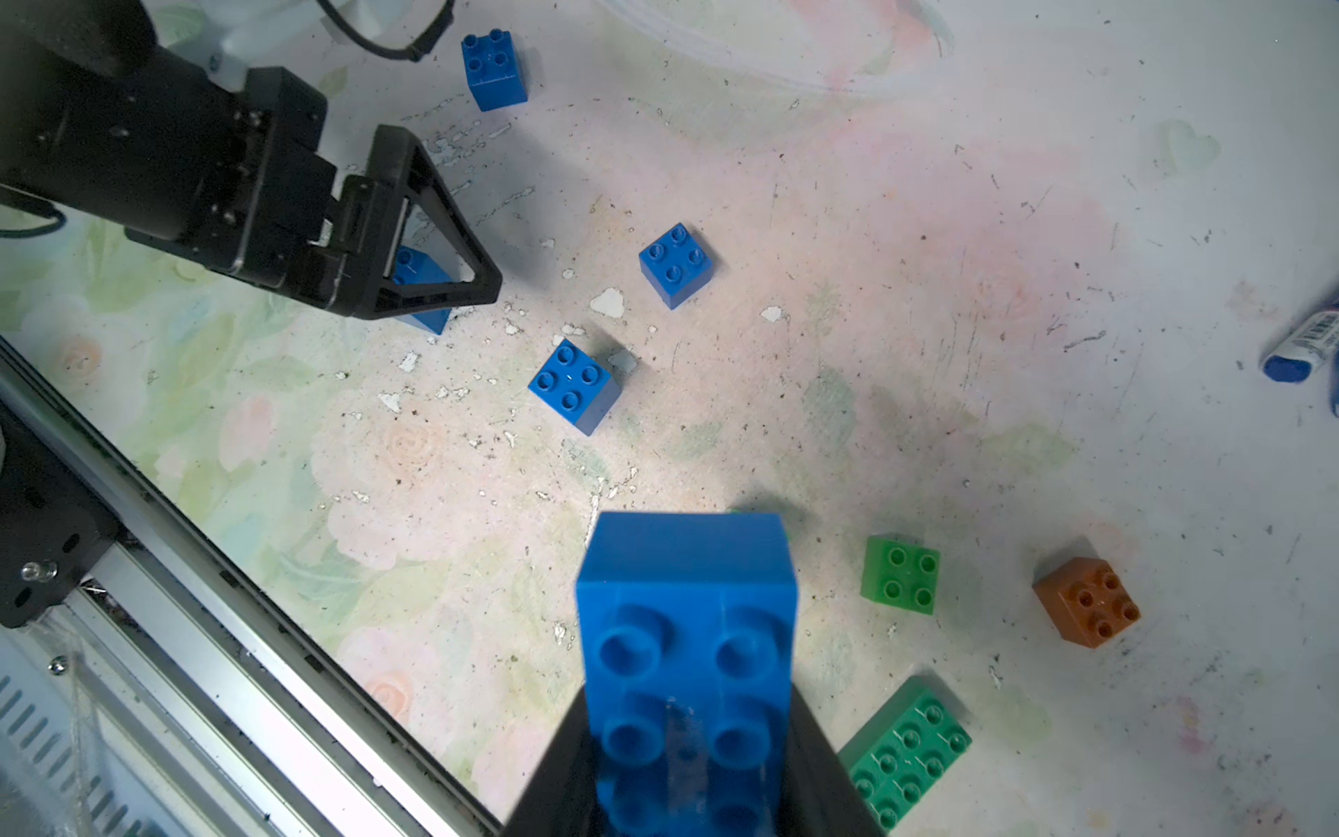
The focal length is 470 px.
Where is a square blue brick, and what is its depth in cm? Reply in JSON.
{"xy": [574, 385], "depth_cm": 24.7}
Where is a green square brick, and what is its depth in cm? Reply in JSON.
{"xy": [899, 579], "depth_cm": 24.8}
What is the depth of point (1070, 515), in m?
0.27
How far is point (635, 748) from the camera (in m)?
0.07
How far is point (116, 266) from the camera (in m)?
0.30
